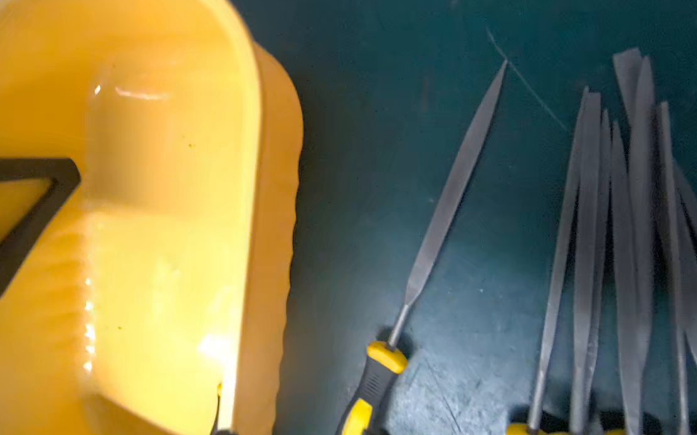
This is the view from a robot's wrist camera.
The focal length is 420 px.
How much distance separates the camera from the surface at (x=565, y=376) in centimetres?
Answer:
~17.0 cm
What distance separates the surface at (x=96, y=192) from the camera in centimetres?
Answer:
~24.2 cm
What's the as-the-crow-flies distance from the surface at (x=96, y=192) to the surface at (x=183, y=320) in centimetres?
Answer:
~9.5 cm
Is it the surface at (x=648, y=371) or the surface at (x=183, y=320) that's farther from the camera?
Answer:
the surface at (x=183, y=320)
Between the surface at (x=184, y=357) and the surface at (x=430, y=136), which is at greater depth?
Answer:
the surface at (x=184, y=357)
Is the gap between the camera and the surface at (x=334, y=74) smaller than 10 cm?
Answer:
no
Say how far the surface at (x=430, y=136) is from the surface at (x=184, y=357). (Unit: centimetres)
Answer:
~17.0 cm
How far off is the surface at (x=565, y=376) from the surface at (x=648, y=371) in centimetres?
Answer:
~2.4 cm
